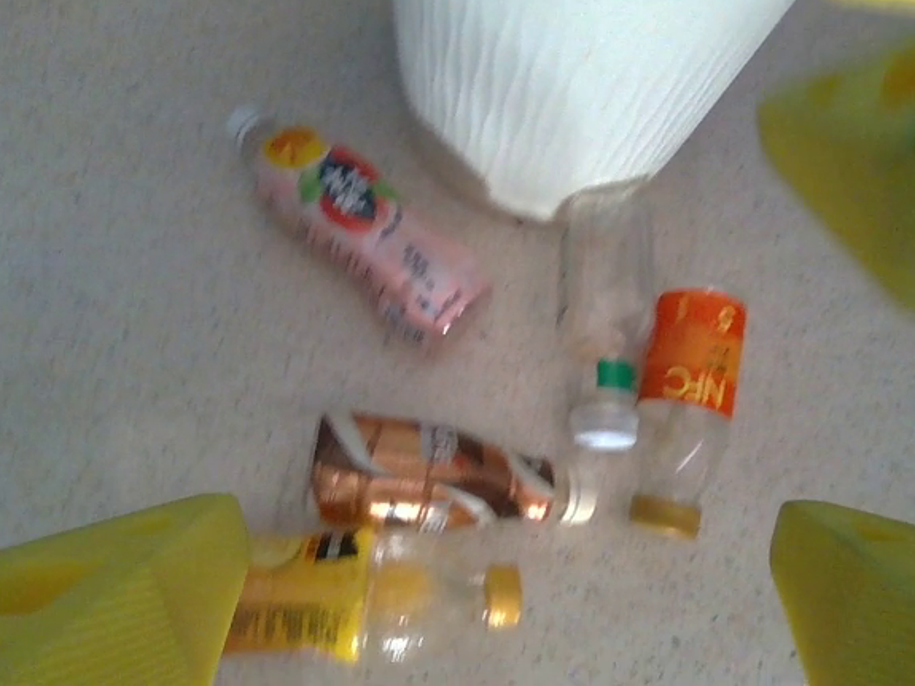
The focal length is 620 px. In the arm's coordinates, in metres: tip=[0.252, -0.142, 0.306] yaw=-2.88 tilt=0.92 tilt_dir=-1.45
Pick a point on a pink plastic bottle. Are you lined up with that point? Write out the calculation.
Pink plastic bottle: pixel (422, 279)
Spot straight below the gripper: (417, 572)
Gap right in the picture ≈ -0.008 m
Gap up in the picture ≈ 0.159 m
Picture right, in the arm's axes = (cos(yaw), sin(yaw)) = (cos(-2.88), sin(-2.88)) = (-0.966, -0.259)
Picture up, in the arm's axes = (-sin(yaw), cos(yaw)) = (0.259, -0.966)
Move = gap right × picture right + gap up × picture up = -0.008 × (-0.966, -0.259) + 0.159 × (0.259, -0.966) = (0.049, -0.152) m
New position = tip + move = (0.252, -0.142) + (0.049, -0.152) = (0.301, -0.294) m
Length of the move = √(0.049² + (-0.152)²) = 0.160 m
Lined up (within 0.02 m)? 0.160 ≥ 0.02, so no
